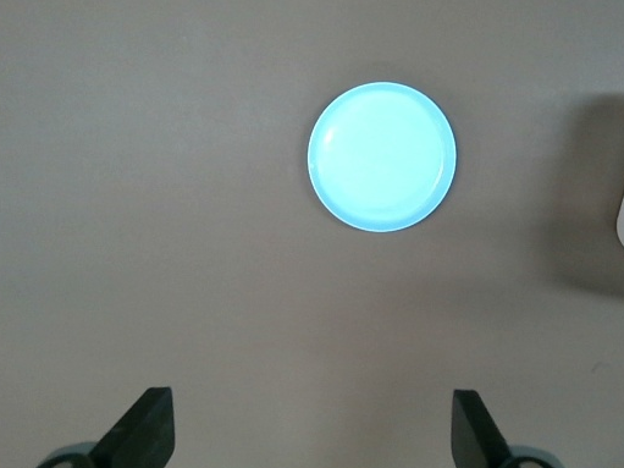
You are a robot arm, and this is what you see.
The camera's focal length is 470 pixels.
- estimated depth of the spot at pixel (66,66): 24.8 inches
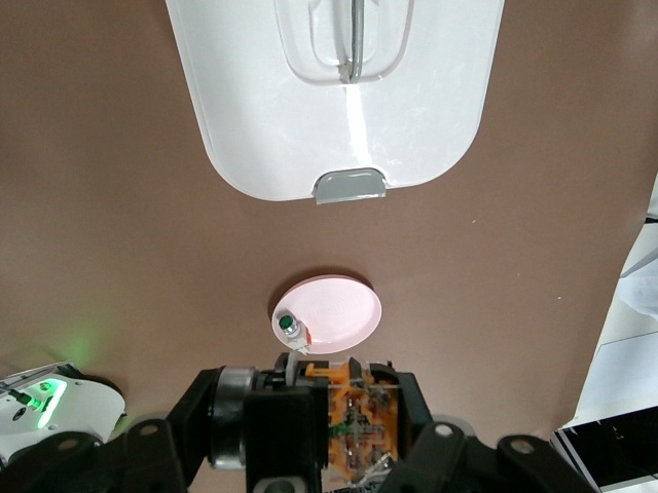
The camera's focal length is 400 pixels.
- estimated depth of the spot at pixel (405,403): 5.1 inches
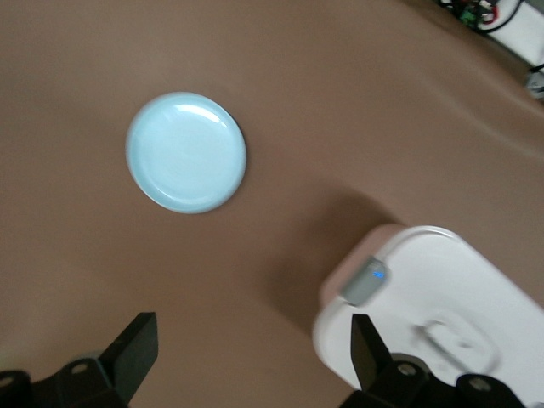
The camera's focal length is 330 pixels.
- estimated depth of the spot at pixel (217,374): 23.9 inches
